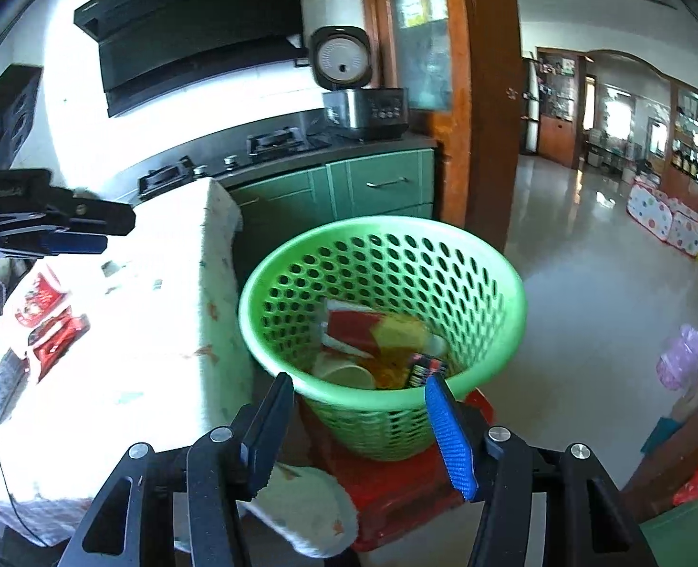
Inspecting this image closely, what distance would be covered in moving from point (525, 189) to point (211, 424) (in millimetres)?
3307

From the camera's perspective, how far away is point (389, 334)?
34.6 centimetres

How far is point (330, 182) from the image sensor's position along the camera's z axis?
869 millimetres

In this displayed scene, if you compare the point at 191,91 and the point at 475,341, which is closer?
the point at 475,341

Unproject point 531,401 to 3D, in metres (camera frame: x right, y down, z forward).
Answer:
(0.667, 0.421, 0.861)

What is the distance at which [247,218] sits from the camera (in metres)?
0.831

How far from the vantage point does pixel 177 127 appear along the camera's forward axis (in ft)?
3.235

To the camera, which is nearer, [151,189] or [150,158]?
[151,189]

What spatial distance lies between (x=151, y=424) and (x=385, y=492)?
31.1 cm

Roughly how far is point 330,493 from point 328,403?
122mm

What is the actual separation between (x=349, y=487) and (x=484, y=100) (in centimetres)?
105.7

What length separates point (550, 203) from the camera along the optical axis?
2.287 m

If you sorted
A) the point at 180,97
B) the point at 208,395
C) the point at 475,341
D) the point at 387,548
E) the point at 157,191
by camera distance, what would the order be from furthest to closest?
the point at 180,97 → the point at 157,191 → the point at 387,548 → the point at 475,341 → the point at 208,395

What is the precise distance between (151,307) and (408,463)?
1.214 feet

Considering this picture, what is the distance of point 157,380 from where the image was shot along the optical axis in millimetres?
176

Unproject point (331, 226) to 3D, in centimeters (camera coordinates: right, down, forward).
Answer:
(-2.2, -7.2, 36.5)

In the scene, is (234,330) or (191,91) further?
(191,91)

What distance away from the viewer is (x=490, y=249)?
294 millimetres

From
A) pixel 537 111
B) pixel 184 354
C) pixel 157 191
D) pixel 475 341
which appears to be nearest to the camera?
pixel 184 354

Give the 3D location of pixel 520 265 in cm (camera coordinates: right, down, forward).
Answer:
(101.5, -12.4, 153.1)

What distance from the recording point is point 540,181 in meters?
2.853

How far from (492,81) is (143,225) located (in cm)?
105.6

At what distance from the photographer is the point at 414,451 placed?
32.2 cm
